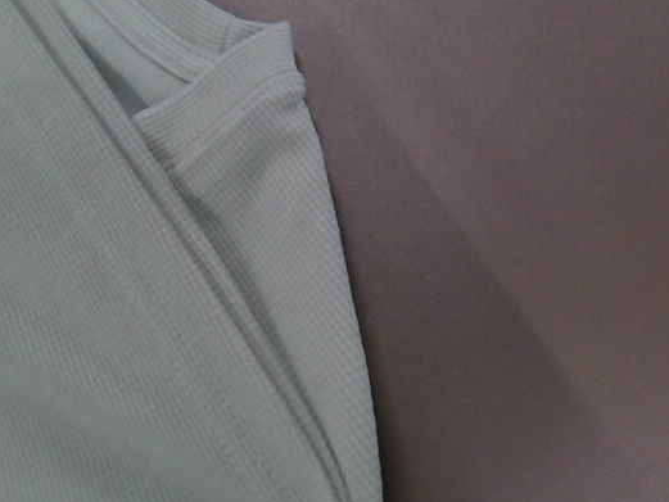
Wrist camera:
### Under 37 centimetres from the camera, the spot at pixel column 483, row 482? Yes or no?
Yes

### Under 34 centimetres from the camera, the spot at pixel column 623, row 439? Yes or no?
Yes

### Under 8.1 centimetres from the camera, the spot at pixel column 68, row 265? Yes or no?
No

### Under 40 centimetres from the camera, the spot at pixel column 127, row 193? Yes or no?
Yes

### Under 8 centimetres from the camera, the spot at pixel column 244, row 216? Yes or no?
No

### Under 8 centimetres from the camera, the spot at pixel column 120, row 68? Yes or no?
No

### what depth is the spot at pixel column 364, row 122 at
Report lengths in centimeters. Leave out the unit.
19.3

